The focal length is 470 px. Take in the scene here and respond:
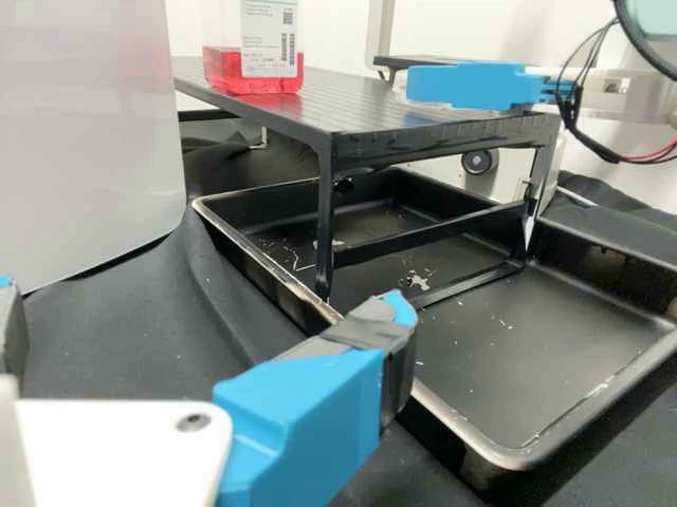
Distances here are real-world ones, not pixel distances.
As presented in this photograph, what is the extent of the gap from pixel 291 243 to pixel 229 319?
0.584ft

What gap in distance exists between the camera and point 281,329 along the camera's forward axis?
36.0 cm

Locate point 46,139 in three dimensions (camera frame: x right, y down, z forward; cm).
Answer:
(-22.0, -8.8, 36.4)

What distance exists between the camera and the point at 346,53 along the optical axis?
107.5 cm

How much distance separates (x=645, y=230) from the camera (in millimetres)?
581

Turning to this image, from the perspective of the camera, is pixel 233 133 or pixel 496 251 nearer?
pixel 496 251

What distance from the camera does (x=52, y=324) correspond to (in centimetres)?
35.4

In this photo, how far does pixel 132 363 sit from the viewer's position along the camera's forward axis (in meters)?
0.320

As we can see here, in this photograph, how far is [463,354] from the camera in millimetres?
348

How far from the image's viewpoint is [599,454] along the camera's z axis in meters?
0.272

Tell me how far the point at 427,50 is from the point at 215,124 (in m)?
0.441

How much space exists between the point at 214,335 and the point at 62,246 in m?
0.160

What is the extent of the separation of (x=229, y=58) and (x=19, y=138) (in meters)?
0.170

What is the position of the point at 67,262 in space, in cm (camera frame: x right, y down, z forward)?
(-22.7, 0.6, 40.4)

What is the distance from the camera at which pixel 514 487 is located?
0.222 meters

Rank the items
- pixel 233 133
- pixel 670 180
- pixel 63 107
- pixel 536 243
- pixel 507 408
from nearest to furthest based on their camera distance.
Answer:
pixel 507 408 < pixel 63 107 < pixel 536 243 < pixel 670 180 < pixel 233 133

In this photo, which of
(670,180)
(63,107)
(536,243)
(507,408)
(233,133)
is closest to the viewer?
(507,408)

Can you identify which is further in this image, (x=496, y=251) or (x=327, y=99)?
(x=496, y=251)

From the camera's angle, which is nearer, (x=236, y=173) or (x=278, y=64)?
(x=278, y=64)

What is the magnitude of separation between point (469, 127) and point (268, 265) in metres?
0.184

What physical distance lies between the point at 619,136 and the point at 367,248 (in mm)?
572

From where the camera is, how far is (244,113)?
0.379 metres

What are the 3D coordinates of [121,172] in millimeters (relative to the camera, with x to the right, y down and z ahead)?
(-190, -73, 423)
